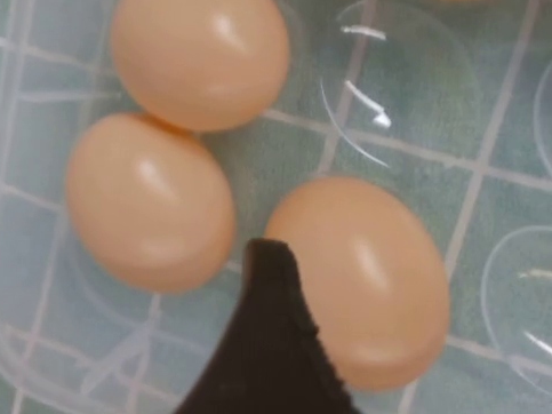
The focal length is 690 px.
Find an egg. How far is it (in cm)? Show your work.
Pixel: (370, 264)
Opposite edges: (320, 179), (419, 375)
Size in the image = √((419 − 320)² + (375 − 179)²) = 220 px
Real size ≈ 5.3 cm
Depth = focal length × real size / size in the image = 690 × 5.3 / 220 = 16.6 cm
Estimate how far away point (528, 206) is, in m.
0.179
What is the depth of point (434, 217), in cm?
18.8
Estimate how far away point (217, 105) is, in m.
0.171
